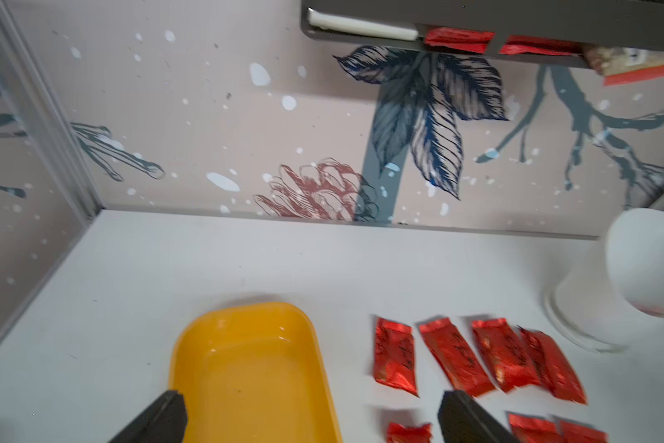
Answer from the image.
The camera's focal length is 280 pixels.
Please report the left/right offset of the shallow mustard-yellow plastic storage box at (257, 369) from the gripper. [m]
0.075 meters left
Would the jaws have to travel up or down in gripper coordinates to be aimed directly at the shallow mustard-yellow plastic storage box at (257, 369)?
Down
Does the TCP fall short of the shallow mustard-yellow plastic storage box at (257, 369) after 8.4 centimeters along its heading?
Yes
